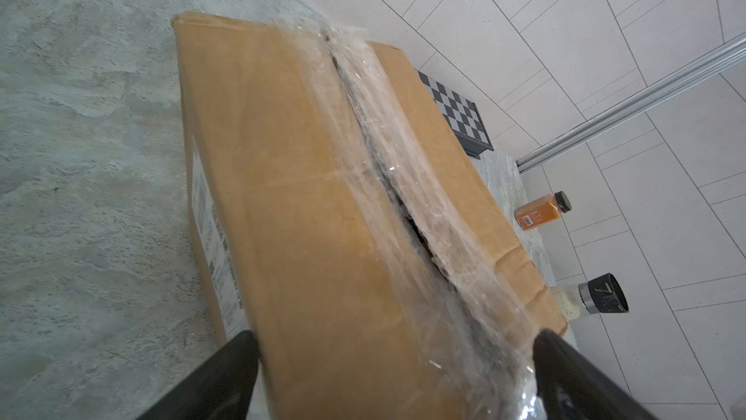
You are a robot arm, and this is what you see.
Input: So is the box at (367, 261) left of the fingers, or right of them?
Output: The box at (367, 261) is positioned to the gripper's left.
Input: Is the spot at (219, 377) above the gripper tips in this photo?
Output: No.
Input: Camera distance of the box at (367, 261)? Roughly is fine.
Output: The range from the camera to the box at (367, 261) is 119 millimeters.
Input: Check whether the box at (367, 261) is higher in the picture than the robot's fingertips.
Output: Yes.
